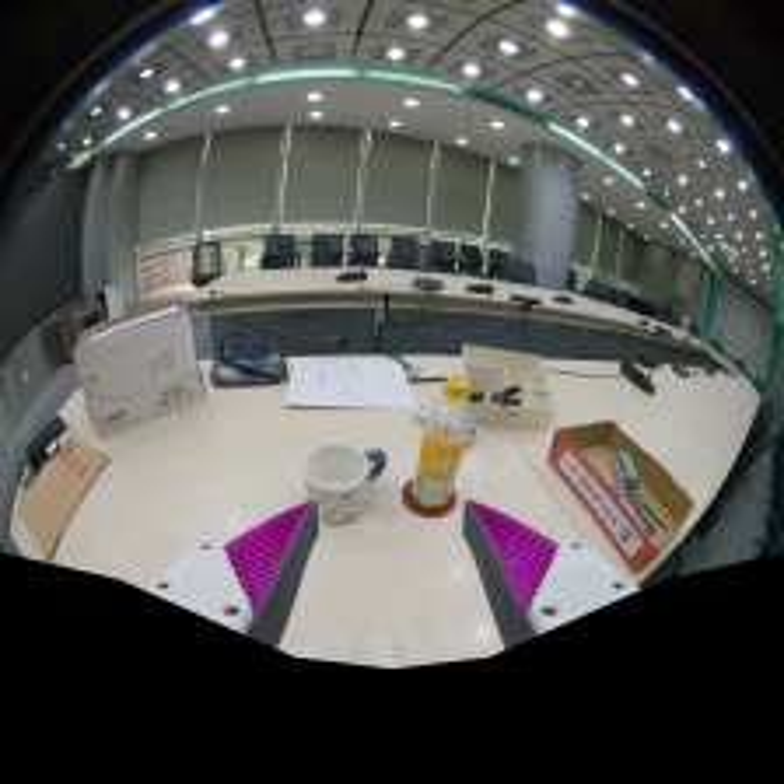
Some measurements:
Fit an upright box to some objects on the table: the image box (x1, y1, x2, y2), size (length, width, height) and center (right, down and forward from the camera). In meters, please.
1. white mug: [304, 444, 388, 522]; [0.122, 0.095, 0.084]; [-0.067, 0.136, 0.428] m

